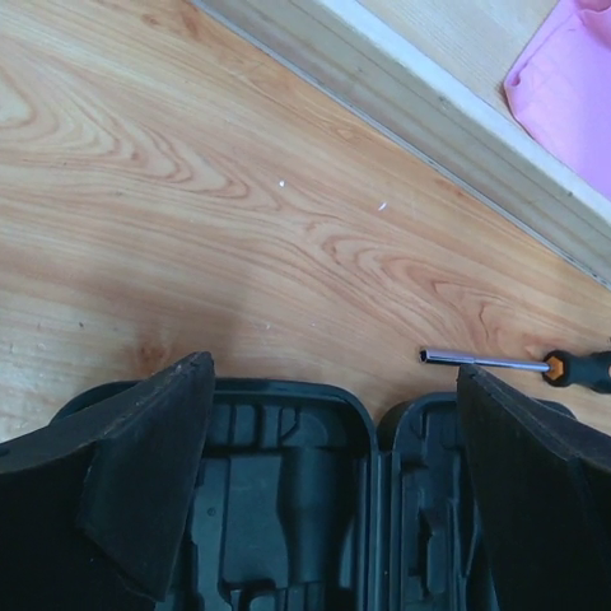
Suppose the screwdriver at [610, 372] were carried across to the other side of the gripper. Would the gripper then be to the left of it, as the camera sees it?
no
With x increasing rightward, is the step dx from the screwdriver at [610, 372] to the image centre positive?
no
